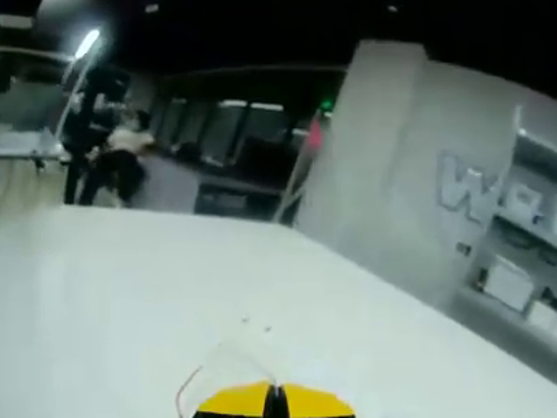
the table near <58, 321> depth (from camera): 0.23 metres
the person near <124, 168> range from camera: 2.56 metres
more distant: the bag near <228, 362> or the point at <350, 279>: The point at <350, 279>
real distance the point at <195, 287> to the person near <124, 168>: 2.60 metres
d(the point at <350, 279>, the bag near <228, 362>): 0.51 metres
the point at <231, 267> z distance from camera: 0.55 metres
